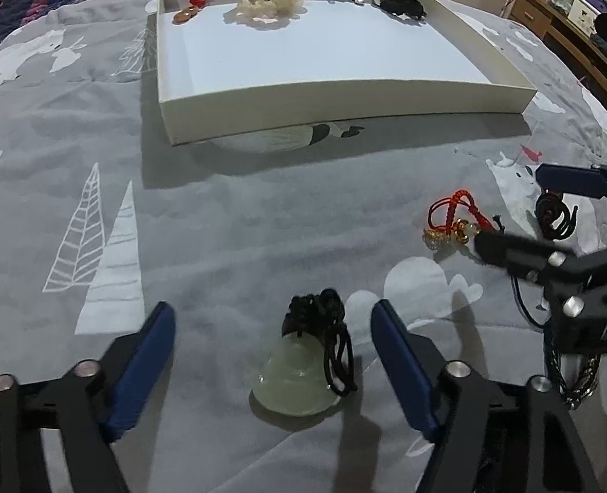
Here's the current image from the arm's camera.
distance the jade pendant at (294, 385) and the bed at (220, 225)
Use cm. Digits only.

8.2

distance point (192, 215) and point (479, 227)
Use cm. Digits only.

16.2

distance point (108, 264) and point (514, 52)
Use cm. Digits only.

55.8

distance point (67, 69) and point (512, 278)
Use cm. Digits only.

38.0

the depth at the jade pendant at (294, 385) (cm)? Digits only.

11.6

